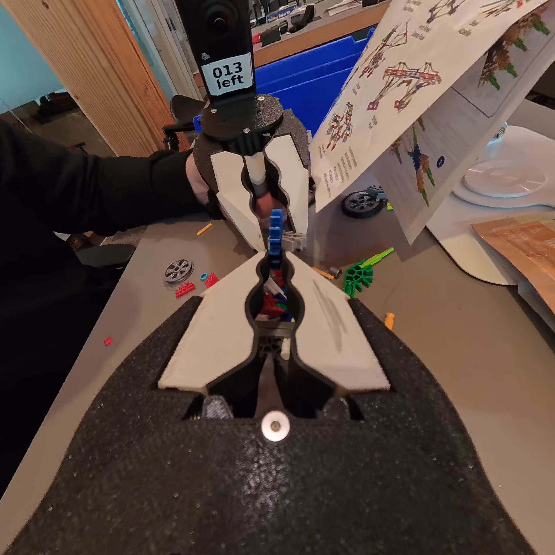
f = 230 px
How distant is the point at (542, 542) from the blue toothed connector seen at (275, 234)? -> 185 mm
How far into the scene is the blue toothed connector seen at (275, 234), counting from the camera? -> 134 mm
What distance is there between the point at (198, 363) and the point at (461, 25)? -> 183 mm
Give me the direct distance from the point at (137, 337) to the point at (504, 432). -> 289 mm
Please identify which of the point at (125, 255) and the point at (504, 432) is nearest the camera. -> the point at (504, 432)
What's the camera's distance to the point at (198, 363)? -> 69 mm
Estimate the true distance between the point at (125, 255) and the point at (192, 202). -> 341 mm
